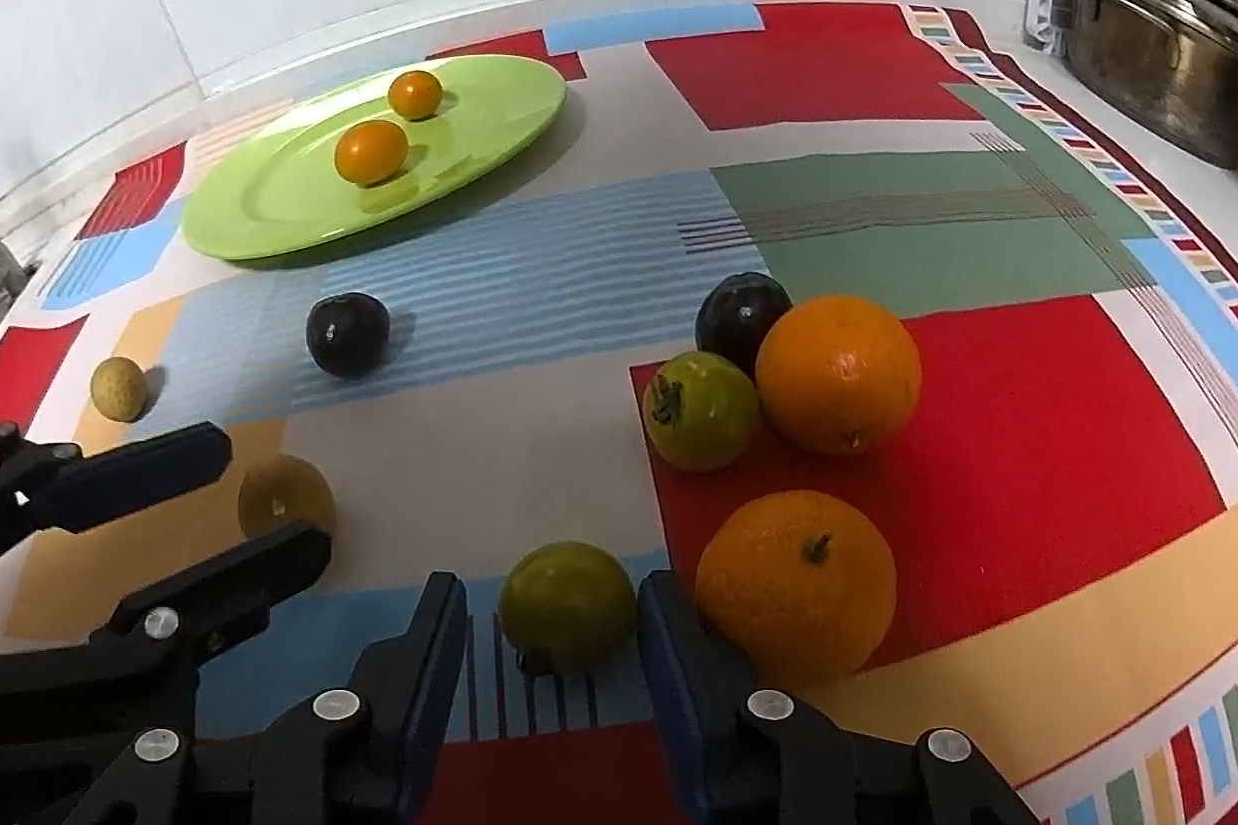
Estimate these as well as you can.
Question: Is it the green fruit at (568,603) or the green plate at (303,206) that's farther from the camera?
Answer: I think the green plate.

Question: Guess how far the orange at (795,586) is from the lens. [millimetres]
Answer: The camera is 97 mm from the orange at (795,586).

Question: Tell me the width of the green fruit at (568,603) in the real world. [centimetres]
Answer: 2.7 cm, roughly.

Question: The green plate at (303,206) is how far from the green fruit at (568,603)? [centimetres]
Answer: Just about 25.7 cm.

